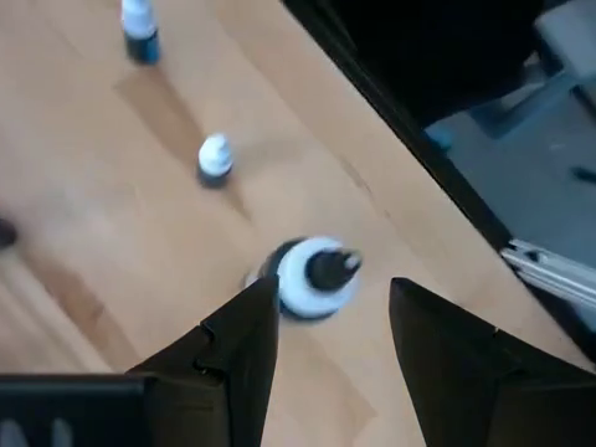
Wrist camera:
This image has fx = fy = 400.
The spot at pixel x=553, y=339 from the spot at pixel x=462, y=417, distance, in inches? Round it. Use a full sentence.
In the real scene, the spot at pixel x=553, y=339 and the spot at pixel x=462, y=417 are separated by 10 in, point to point.
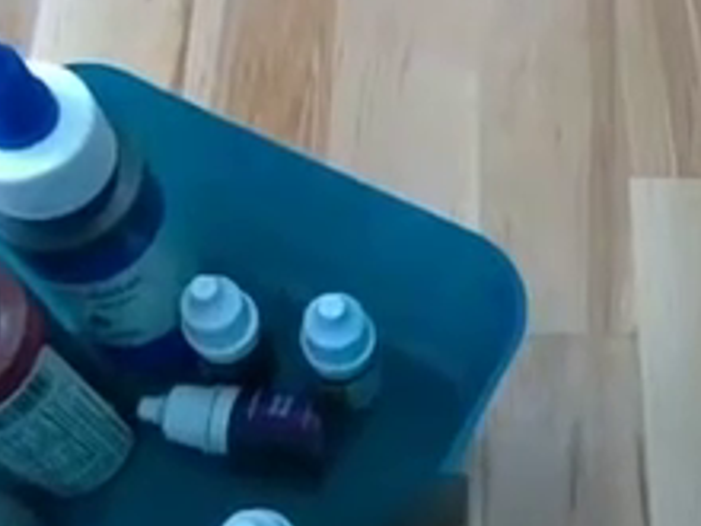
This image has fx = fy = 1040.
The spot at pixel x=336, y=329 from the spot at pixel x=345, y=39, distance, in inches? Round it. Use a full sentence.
In the real scene, the spot at pixel x=336, y=329 and the spot at pixel x=345, y=39 are separated by 5 in, point to point.
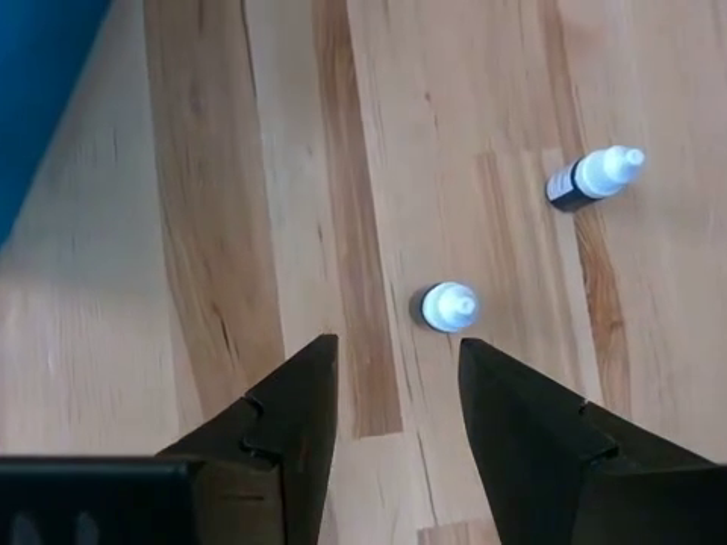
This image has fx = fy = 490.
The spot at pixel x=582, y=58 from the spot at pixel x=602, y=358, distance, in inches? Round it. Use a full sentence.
In the real scene, the spot at pixel x=582, y=58 and the spot at pixel x=602, y=358 are separated by 5 in, point to point.
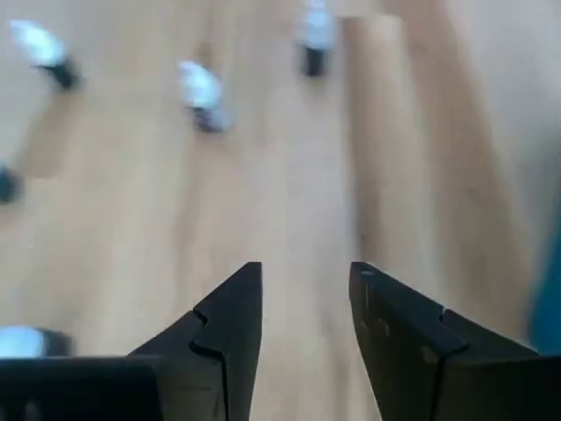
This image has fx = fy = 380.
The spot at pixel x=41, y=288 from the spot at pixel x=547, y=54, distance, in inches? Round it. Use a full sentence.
In the real scene, the spot at pixel x=41, y=288 and the spot at pixel x=547, y=54 are separated by 14 in, point to point.
